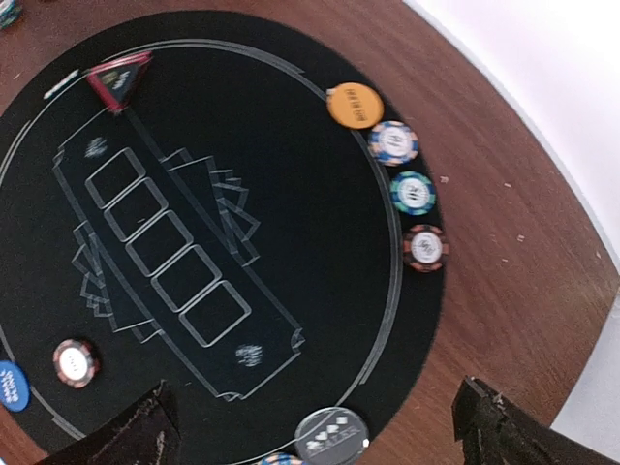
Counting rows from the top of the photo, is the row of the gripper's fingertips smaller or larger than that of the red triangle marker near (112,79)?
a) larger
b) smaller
a)
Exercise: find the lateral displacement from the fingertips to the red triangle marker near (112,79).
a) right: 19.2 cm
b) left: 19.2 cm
b)
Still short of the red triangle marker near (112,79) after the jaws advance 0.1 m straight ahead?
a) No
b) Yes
b)
